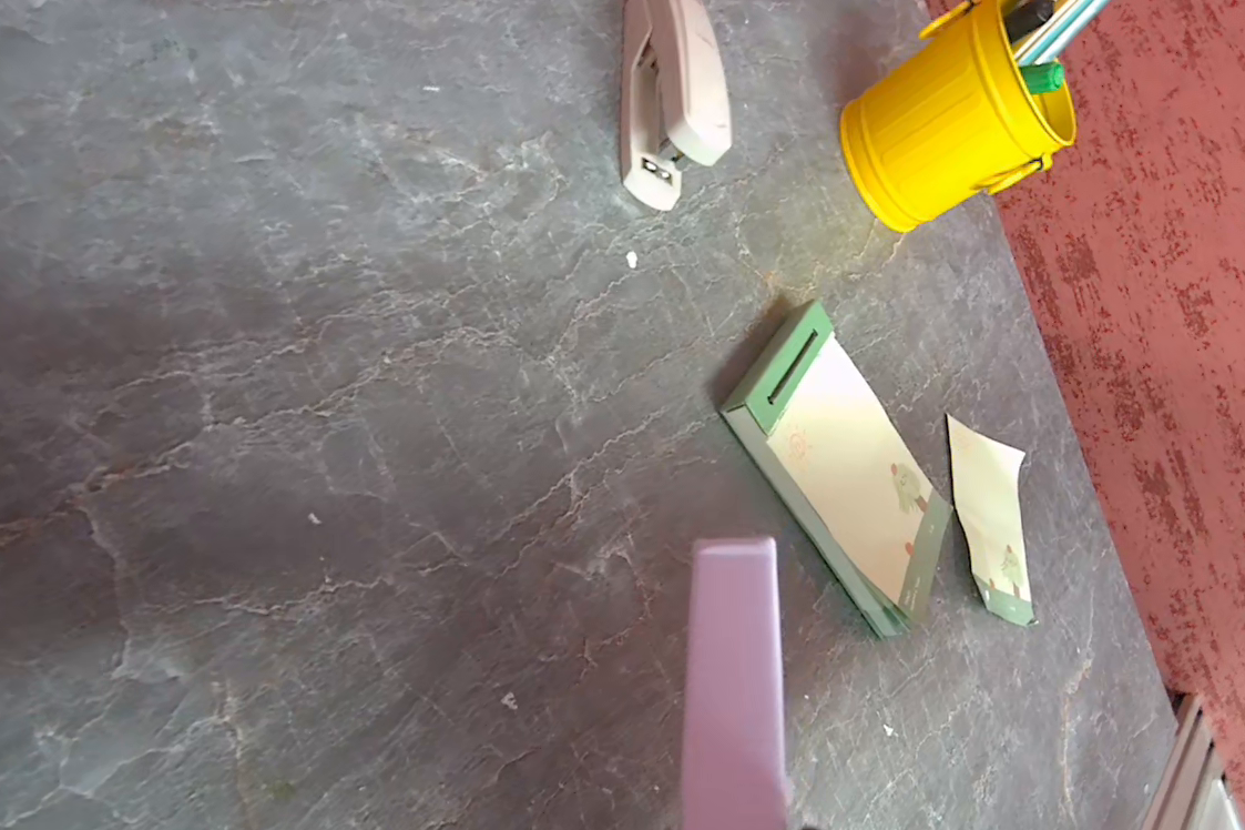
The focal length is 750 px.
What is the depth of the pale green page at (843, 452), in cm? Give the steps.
True span ~ 10.6 cm
Opposite edges: (799, 385), (912, 556)
Span in the image = sqrt((912 - 799)**2 + (556 - 385)**2) = 205 px
Distance = focal length * true span / span in the image = 750 * 10.6 / 205 = 38.8 cm
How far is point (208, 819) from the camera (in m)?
0.183
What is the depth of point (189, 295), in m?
0.210
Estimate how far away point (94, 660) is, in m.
0.176
